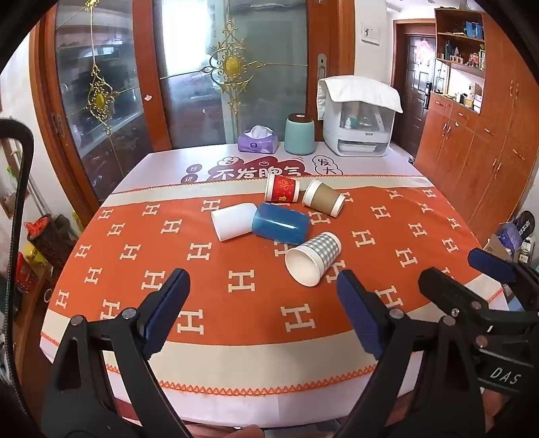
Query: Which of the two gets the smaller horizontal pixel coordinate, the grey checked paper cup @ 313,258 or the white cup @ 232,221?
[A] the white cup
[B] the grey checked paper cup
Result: A
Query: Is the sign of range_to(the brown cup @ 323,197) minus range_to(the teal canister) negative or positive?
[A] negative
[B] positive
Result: A
